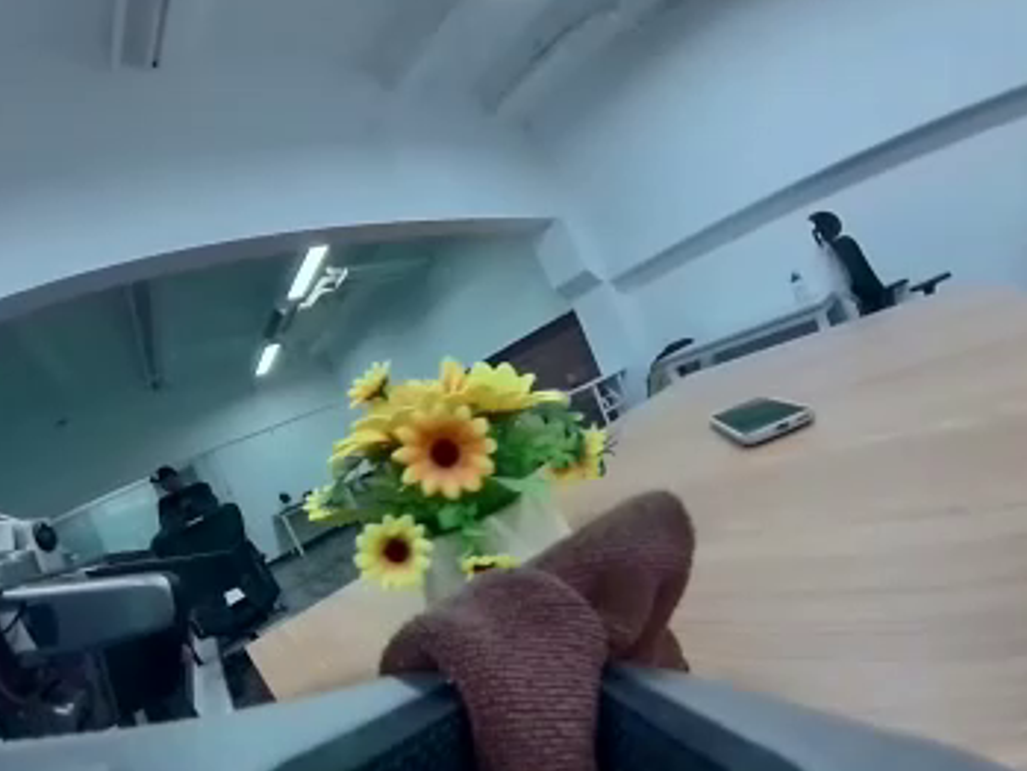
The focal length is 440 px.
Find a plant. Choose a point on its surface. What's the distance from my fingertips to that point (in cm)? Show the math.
Where the fingertips would meet: pixel (522, 645), depth ~ 10.7 cm
Plant: pixel (436, 457), depth ~ 24.1 cm
Forward = object depth - fingertip depth = 24.1 - 10.7 = 13.4 cm
Right of the fingertips ~ -5.5 cm
Down from the fingertips ~ -4.1 cm
Total distance = sqrt(forward**2 + right**2 + down**2) = sqrt(13.4**2 + (-5.5)**2 + (-4.1)**2) = 15.1 cm
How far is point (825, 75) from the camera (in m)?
2.026
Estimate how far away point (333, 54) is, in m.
2.210
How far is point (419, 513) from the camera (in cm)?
26.1
